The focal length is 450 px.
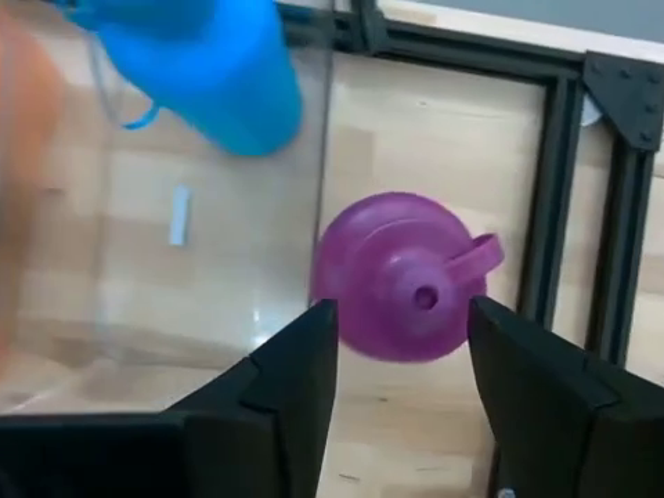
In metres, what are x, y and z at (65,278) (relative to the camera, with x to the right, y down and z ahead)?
(-0.184, 0.021, 0.328)

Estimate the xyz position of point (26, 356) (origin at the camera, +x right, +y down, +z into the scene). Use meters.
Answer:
(-0.211, 0.075, 0.330)

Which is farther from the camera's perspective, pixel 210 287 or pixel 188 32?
pixel 210 287

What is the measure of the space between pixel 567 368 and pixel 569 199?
10.19 inches

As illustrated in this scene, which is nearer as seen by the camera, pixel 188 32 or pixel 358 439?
pixel 188 32

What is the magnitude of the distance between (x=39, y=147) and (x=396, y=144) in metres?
0.249

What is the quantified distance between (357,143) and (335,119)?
0.023 metres

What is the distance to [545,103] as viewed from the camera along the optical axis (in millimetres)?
306

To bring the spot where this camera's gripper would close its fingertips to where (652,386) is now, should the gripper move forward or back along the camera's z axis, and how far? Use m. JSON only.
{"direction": "back", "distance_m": 0.045}

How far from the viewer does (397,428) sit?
31.5 cm

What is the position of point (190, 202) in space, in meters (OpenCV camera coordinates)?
(-0.098, -0.032, 0.324)

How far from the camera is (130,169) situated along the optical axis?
0.326 meters

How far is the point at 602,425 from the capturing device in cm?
5.6

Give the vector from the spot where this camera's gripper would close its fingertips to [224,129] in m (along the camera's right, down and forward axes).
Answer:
(-0.076, -0.082, 0.137)

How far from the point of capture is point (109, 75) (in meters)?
0.327

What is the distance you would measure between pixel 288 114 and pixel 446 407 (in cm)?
22.5

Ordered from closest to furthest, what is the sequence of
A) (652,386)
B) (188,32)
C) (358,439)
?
(652,386), (188,32), (358,439)

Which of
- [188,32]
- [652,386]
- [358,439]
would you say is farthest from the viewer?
[358,439]

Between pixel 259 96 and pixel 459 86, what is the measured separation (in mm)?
162

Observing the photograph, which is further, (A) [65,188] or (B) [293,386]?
(A) [65,188]

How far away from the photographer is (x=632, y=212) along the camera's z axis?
0.955 feet

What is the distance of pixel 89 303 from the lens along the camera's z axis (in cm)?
32.8

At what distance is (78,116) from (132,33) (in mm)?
190

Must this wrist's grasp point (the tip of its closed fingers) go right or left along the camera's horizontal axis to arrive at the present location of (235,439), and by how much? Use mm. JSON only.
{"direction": "left", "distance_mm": 29}

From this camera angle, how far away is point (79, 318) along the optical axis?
328mm

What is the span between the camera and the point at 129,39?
0.174m

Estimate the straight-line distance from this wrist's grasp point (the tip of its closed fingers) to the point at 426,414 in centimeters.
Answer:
23.4
